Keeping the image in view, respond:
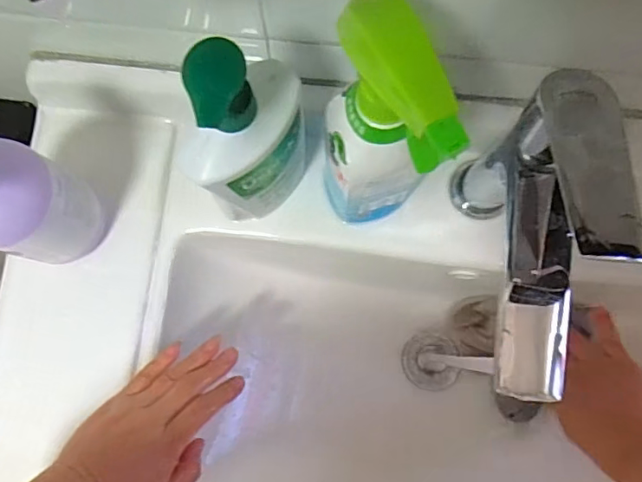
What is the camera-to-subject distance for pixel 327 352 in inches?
22.03

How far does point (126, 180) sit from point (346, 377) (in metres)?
0.299

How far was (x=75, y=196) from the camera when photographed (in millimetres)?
390

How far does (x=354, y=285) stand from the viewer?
57.5cm

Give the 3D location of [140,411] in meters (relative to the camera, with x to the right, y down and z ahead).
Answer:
(-0.140, 0.132, 0.399)

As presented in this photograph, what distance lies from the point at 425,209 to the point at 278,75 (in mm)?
191

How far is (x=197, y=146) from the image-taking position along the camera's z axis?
0.317 meters

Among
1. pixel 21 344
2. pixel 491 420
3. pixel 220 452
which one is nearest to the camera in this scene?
pixel 21 344

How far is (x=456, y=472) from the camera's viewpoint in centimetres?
53.3

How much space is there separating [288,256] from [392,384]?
176 millimetres

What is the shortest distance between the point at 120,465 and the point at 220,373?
3.91 inches

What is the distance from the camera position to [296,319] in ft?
1.825

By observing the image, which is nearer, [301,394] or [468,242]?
[468,242]

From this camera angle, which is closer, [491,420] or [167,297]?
[167,297]

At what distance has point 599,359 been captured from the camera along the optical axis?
47.5cm

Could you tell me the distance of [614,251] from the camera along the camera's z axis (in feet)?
0.807

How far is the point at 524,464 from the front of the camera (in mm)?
516

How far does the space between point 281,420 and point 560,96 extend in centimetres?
39.1

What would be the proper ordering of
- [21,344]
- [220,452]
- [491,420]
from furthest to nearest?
[491,420] → [220,452] → [21,344]

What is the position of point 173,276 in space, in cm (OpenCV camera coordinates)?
(-13.3, 3.2, 46.4)

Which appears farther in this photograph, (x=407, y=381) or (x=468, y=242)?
(x=407, y=381)

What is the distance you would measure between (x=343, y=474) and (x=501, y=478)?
0.153m

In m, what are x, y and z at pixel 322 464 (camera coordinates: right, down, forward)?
(0.001, 0.226, 0.530)
